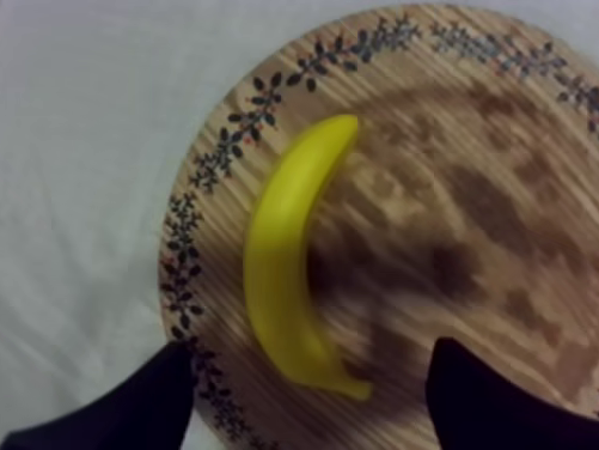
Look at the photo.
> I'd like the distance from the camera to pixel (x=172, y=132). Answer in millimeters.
299 mm
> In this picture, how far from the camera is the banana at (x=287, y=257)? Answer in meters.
0.269 m
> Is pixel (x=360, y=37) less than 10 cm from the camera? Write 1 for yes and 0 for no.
0
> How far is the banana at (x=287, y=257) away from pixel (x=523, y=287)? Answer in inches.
5.7 in
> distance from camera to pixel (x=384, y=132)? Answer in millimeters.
268 mm
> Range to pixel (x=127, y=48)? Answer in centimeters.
30.5 cm
